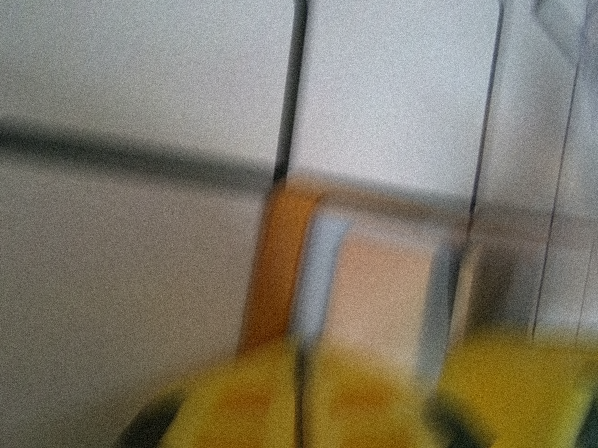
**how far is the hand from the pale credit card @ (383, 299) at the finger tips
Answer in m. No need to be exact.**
about 0.03 m

